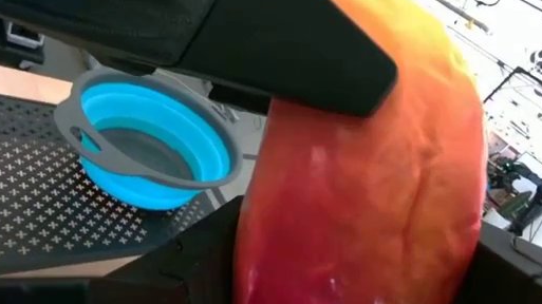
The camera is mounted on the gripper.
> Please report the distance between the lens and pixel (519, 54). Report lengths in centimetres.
269.0 cm
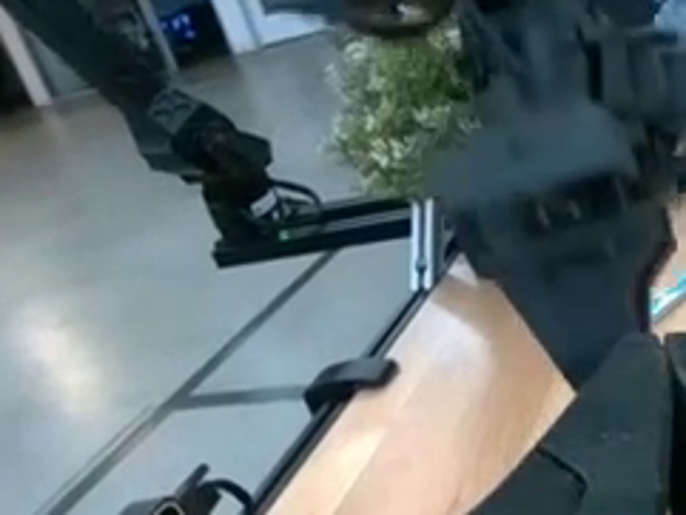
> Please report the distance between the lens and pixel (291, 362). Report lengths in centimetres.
278.5 cm
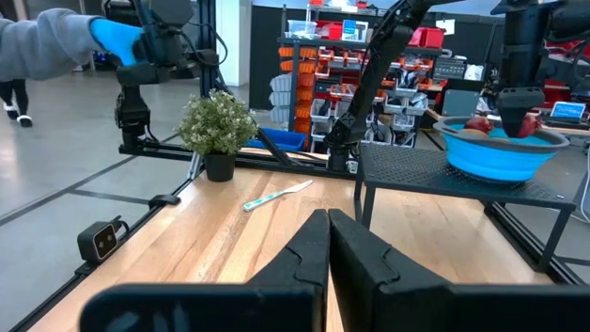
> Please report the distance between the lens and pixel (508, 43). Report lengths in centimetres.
47.9 cm
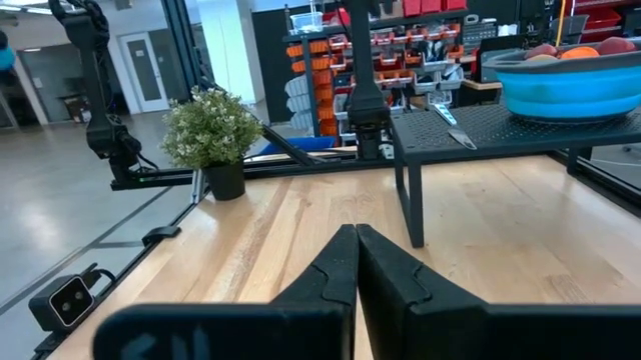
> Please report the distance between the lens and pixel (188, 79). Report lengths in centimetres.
67.6 cm
